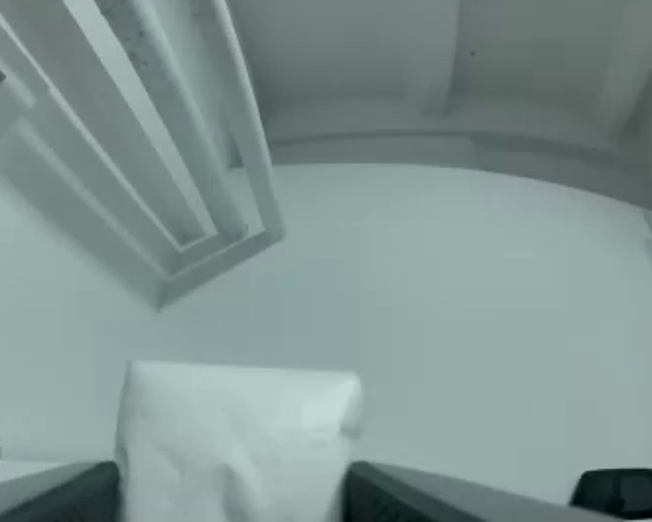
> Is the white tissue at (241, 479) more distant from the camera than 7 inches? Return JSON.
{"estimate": false}
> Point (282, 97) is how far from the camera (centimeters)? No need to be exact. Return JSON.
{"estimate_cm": 221}
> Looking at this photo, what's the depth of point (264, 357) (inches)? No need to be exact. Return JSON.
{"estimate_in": 41}
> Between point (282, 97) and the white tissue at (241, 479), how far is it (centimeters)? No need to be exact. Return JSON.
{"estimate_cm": 253}
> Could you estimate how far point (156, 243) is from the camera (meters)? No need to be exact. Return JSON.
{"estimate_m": 1.20}
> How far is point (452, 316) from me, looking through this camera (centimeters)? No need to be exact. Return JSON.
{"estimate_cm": 114}
